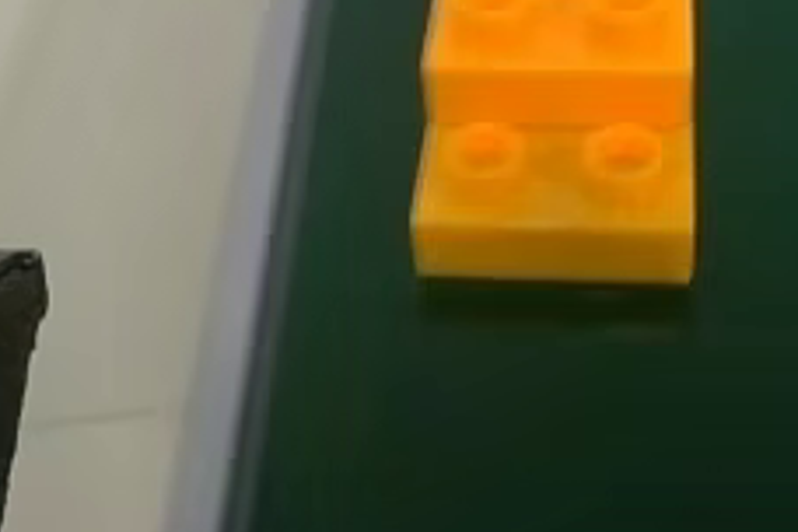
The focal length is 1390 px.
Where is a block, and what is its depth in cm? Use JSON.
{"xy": [561, 85], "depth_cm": 14.5}
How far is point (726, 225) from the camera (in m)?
0.15
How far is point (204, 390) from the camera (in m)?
0.14
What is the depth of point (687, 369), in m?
0.14
